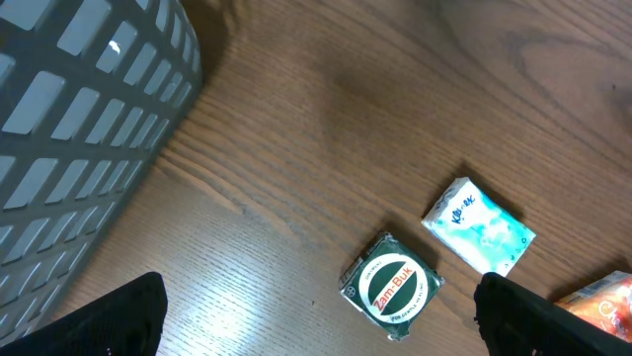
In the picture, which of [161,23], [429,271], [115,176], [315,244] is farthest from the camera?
[315,244]

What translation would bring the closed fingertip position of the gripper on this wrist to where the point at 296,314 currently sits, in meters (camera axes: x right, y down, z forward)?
(-0.018, 0.087, 0.188)

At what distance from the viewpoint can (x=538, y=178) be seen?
0.291 meters

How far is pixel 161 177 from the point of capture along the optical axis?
284 millimetres

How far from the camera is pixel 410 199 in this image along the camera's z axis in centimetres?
28.8

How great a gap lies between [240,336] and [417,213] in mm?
192

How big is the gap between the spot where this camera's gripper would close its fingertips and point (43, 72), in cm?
12.6

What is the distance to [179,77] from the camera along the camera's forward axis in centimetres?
22.6

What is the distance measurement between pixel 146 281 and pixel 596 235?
1.200 ft

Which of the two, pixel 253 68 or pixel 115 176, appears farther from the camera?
pixel 253 68

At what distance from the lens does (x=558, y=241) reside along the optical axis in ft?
0.953

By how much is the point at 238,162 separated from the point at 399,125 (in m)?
0.148

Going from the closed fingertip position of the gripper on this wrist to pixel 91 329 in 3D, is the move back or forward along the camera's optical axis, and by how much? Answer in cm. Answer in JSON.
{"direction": "back", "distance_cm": 2.6}

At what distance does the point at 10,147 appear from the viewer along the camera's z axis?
12.2 centimetres

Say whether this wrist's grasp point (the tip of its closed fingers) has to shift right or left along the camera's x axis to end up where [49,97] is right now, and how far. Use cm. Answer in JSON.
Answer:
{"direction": "left", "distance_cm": 10.6}

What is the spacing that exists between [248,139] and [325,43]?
112 millimetres

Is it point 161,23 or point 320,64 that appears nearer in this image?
point 161,23

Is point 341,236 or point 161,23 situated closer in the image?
point 161,23

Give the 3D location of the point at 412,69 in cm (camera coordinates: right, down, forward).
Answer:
(8.5, -9.9, 29.1)

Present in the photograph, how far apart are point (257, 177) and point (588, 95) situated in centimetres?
31.4

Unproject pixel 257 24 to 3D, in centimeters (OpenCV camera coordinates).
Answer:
(-5.6, -14.0, 28.9)

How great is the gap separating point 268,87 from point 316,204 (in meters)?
0.113

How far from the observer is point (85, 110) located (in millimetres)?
151

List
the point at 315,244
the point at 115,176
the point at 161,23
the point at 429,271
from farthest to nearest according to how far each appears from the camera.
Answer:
1. the point at 315,244
2. the point at 429,271
3. the point at 115,176
4. the point at 161,23

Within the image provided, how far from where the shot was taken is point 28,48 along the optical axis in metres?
0.106

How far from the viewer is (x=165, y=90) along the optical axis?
0.715ft

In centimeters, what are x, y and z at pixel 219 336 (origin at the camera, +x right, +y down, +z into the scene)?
(-8.7, 13.9, 28.2)
